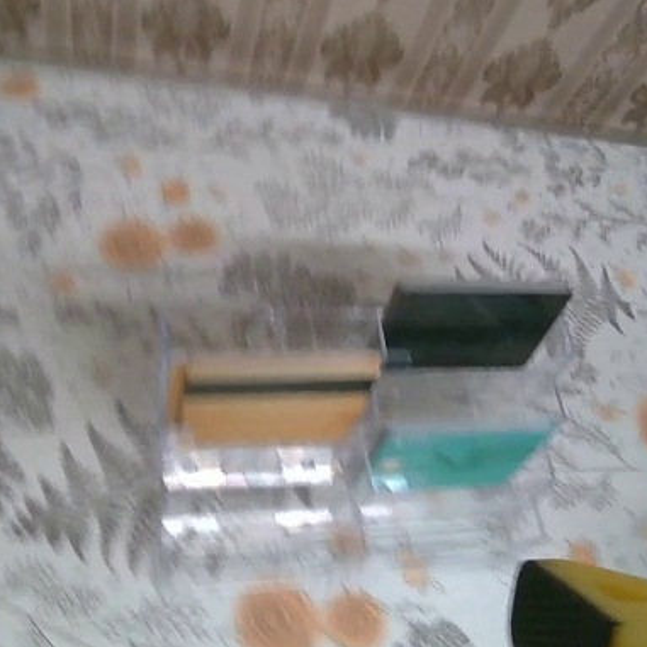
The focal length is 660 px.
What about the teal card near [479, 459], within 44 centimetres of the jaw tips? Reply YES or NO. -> YES.
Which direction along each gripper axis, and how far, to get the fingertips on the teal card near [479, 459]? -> 12.0 centimetres right / 12.2 centimetres down / 20.5 centimetres forward.
